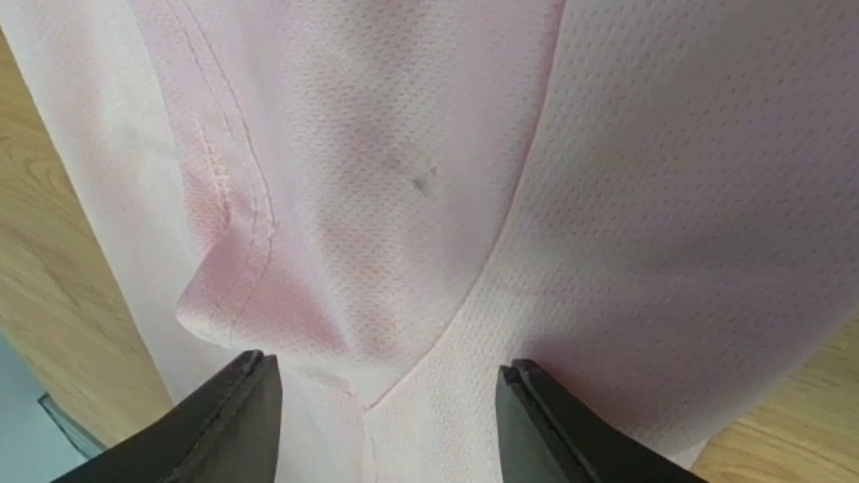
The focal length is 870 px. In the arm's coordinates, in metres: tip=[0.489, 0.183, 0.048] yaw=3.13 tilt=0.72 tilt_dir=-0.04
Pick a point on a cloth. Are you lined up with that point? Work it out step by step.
Cloth: at (749, 27)
Going straight down, the gripper lands at: (456, 295)
Gap right in the image ≈ 0.034 m
Gap up in the image ≈ 0.071 m
Image right, in the arm's axes = (cos(yaw), sin(yaw)) = (cos(3.13), sin(3.13)) = (-1.000, 0.012)
Image up, in the arm's axes = (-sin(yaw), cos(yaw)) = (-0.012, -1.000)
Move = gap right × image right + gap up × image up = 0.034 × (-1.000, 0.012) + 0.071 × (-0.012, -1.000) = (-0.035, -0.071) m
New position = tip + move = (0.489, 0.183) + (-0.035, -0.071) = (0.454, 0.112) m
Length of the move = √((-0.035)² + (-0.071)²) = 0.079 m
Lined up (within 0.02 m)? 0.079 ≥ 0.02, so no
